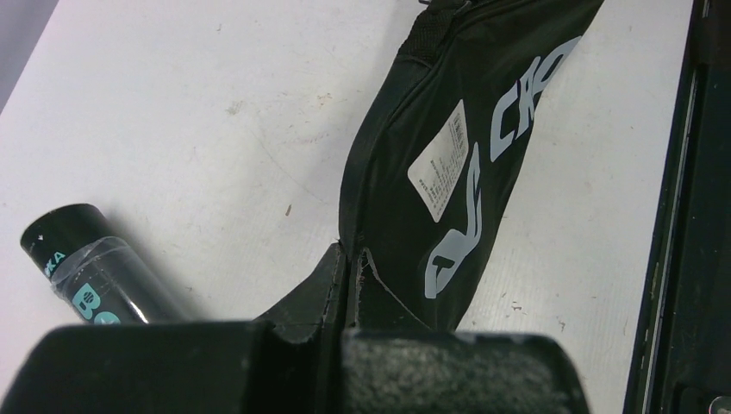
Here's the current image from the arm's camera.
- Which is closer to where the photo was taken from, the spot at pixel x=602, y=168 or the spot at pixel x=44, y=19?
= spot at pixel x=602, y=168
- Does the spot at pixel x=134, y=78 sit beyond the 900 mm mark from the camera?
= no
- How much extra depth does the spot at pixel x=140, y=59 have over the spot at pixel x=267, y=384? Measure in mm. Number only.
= 379
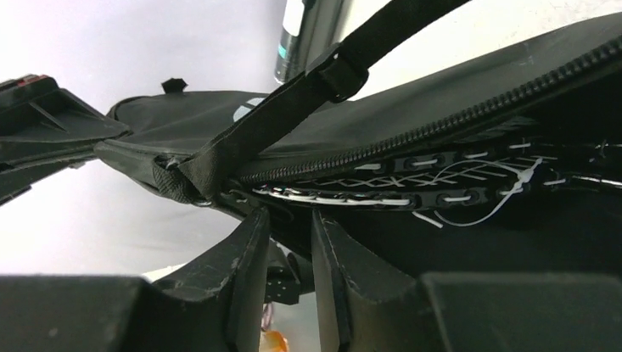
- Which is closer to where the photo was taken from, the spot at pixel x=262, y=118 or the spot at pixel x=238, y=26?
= spot at pixel x=262, y=118
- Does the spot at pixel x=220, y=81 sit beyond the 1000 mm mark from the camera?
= no
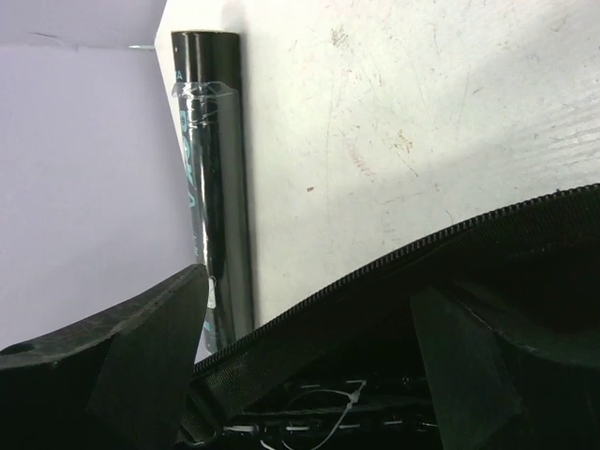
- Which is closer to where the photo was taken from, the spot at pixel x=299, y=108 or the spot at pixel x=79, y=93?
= spot at pixel x=299, y=108
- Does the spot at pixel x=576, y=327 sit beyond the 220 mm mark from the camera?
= no
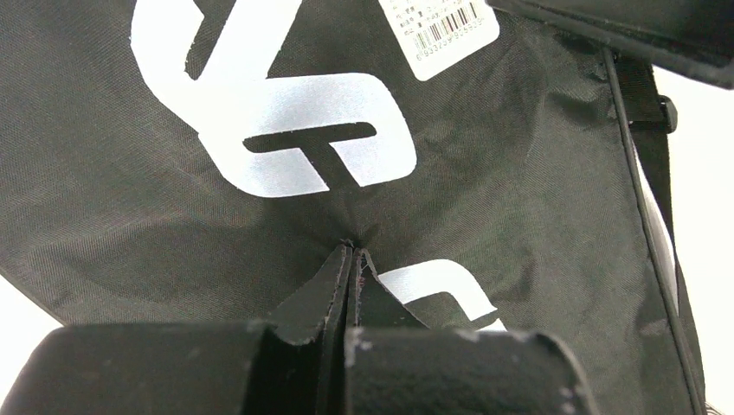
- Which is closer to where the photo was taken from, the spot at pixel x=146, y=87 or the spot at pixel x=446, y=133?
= spot at pixel x=146, y=87
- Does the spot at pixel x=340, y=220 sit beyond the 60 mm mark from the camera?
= yes
